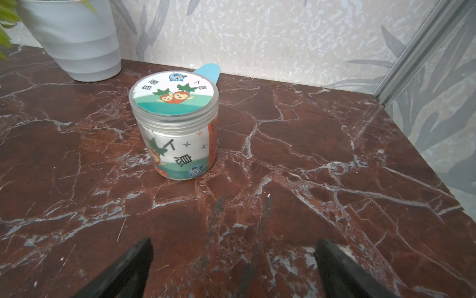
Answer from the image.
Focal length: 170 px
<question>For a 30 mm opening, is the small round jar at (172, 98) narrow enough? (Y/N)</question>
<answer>N</answer>
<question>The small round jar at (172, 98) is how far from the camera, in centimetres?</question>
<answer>Its depth is about 15.4 cm.</answer>
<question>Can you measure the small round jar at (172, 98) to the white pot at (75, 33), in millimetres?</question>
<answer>Close to 243 mm.</answer>
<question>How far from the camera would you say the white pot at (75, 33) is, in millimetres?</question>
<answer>Estimated at 255 mm.</answer>
